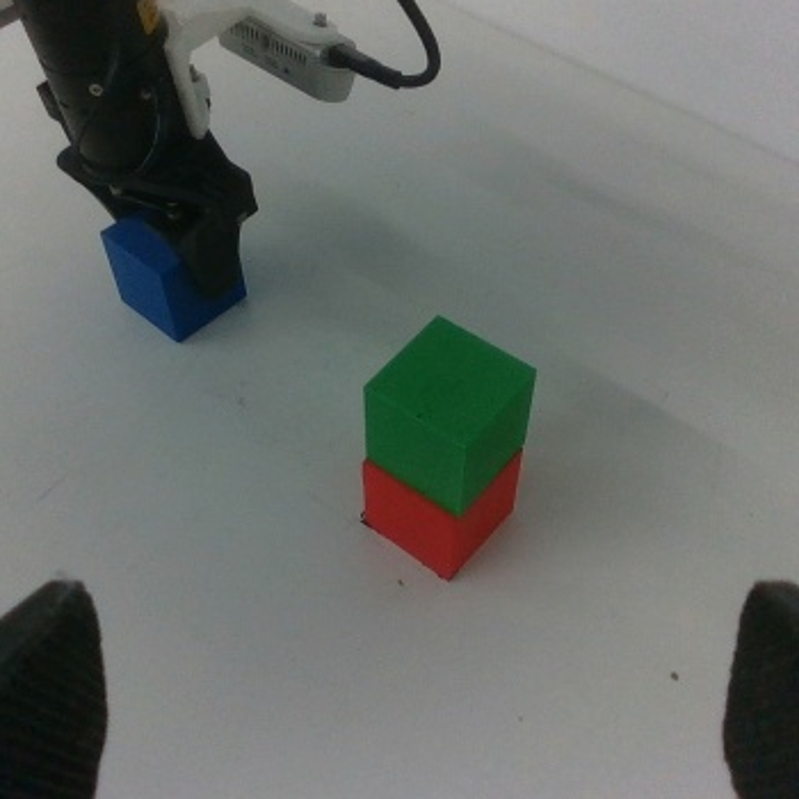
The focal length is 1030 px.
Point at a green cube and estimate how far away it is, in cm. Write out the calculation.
Position in the image: (448, 396)
Edge pixels: (402, 479), (490, 343)
Apparent size = sqrt((490 - 402)**2 + (479 - 343)**2) = 162 px
Actual size ~ 6.8 cm
Distance from the camera = focal length * actual size / apparent size = 1030 * 6.8 / 162 = 43.2 cm
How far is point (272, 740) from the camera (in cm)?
42.4
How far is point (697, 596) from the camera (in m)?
0.457
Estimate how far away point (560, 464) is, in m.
0.501
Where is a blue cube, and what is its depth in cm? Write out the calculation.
Position in the image: (156, 284)
Edge pixels: (105, 250), (219, 312)
Apparent size = sqrt((219 - 105)**2 + (312 - 250)**2) = 130 px
Actual size ~ 6.8 cm
Distance from the camera = focal length * actual size / apparent size = 1030 * 6.8 / 130 = 53.9 cm
